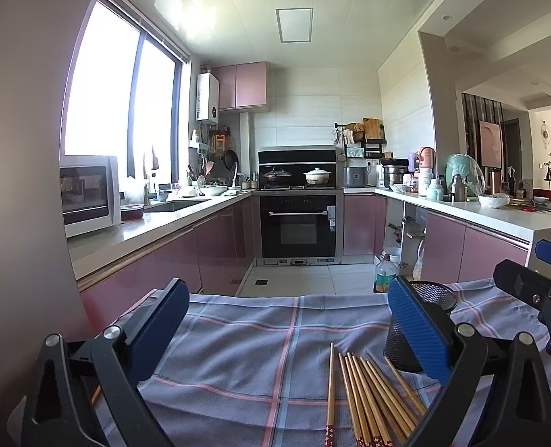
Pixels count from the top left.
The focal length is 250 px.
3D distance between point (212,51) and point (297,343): 9.0 ft
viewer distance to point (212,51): 6.9 ft
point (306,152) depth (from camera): 9.0 ft
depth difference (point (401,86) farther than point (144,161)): 1.8 ft
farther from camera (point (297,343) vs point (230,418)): Point (297,343)
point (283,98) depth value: 9.1 ft
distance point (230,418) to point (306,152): 9.1 ft
